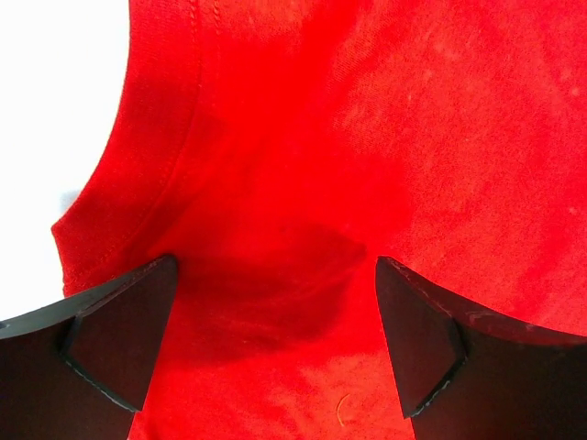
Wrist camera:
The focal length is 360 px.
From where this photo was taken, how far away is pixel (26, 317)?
8.4 centimeters.
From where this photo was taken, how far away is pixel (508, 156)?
15.5 centimeters.
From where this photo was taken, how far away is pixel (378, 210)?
15.3 centimeters.
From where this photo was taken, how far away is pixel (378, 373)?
18.4 centimeters.
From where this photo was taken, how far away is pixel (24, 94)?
11.7 centimeters.
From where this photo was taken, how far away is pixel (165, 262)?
13.7 centimeters.
